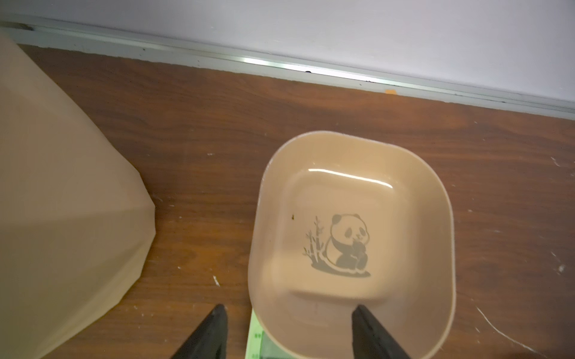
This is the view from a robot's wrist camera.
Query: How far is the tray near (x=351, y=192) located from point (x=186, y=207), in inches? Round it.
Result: 6 in
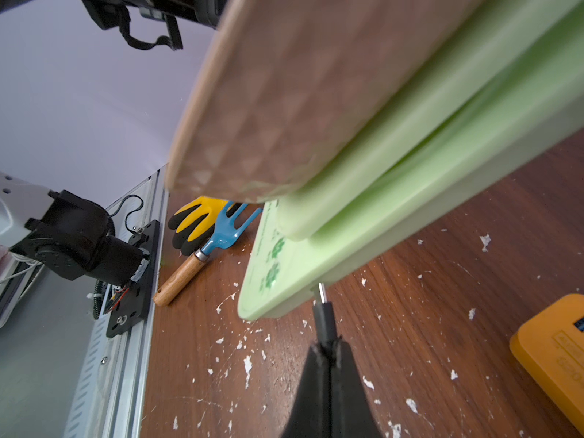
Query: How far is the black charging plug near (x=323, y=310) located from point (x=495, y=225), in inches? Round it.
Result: 8 in
